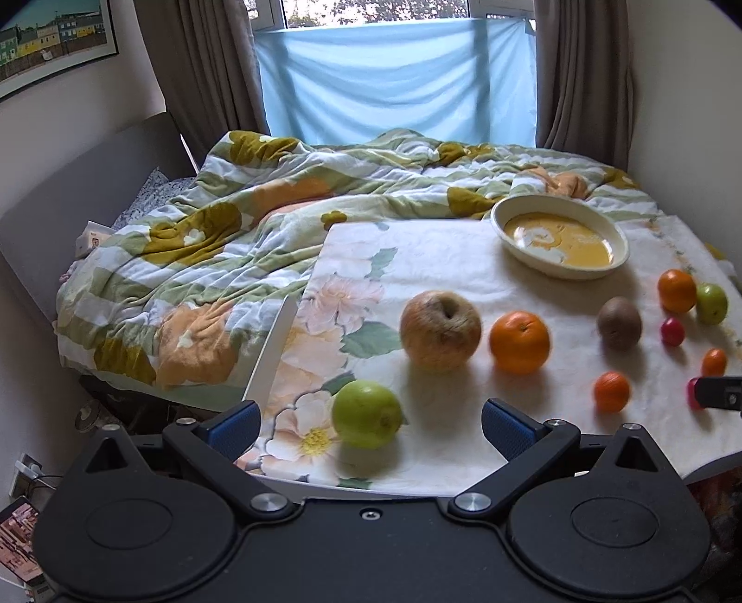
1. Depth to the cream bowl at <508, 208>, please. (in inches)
17.8 in.
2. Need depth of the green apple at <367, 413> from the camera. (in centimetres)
23.4 cm.
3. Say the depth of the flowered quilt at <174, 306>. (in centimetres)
72.5 cm.
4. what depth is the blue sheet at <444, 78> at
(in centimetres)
125.2 cm.
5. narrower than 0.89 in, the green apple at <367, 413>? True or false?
False.
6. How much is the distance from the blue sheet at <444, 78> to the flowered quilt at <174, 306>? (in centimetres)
143.2 cm.
